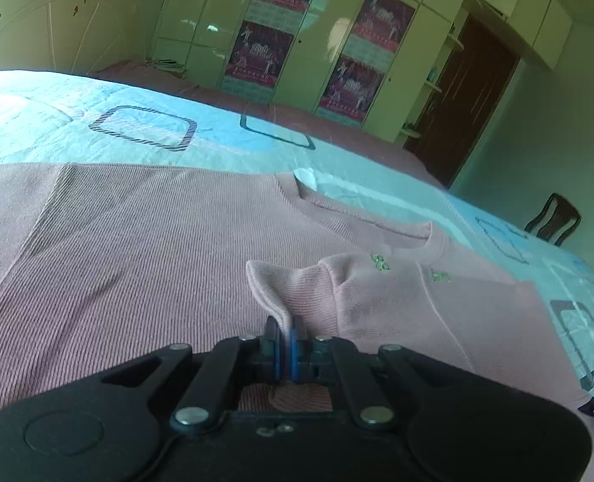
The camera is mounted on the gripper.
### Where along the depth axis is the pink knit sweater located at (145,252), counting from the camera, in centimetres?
Its depth is about 15.4 centimetres.

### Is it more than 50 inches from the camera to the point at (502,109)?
yes

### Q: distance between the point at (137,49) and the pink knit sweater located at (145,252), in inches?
roughly 81.2 inches

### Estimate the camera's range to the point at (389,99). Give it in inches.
It's about 89.4 inches away.

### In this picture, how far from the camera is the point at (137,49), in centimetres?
153.3 centimetres from the camera.

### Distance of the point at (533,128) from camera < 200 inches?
yes

